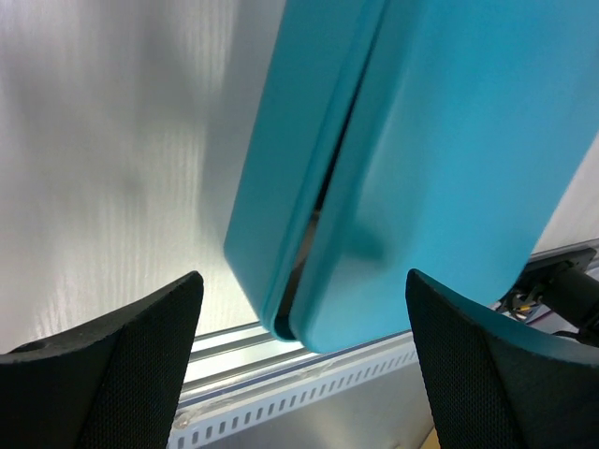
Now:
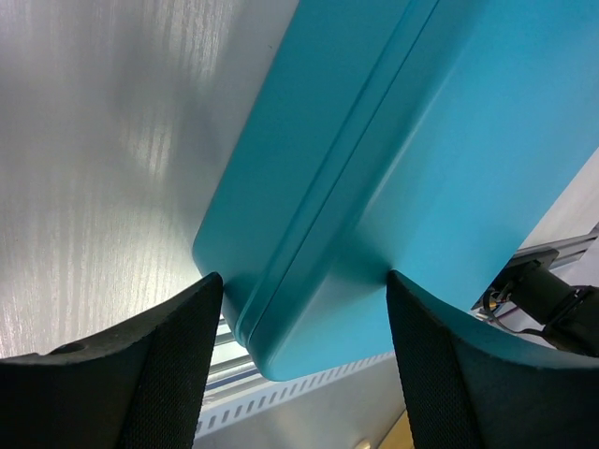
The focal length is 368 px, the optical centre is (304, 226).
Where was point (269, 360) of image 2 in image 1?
moved
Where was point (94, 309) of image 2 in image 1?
hidden
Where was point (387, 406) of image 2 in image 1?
[422, 411]
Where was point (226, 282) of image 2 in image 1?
moved
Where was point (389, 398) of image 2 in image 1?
[424, 404]
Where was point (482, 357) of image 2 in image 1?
on the gripper
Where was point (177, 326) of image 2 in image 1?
on the gripper
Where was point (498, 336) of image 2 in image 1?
on the gripper
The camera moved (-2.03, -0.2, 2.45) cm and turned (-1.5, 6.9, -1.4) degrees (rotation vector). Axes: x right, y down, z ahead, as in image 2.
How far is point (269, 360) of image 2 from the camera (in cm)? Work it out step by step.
Same point in image 1: it moved, so can't triangulate
Depth ≈ 13.5 cm
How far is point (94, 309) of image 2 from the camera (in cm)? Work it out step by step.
Same point in image 1: hidden, so can't triangulate
Depth ≈ 16.5 cm
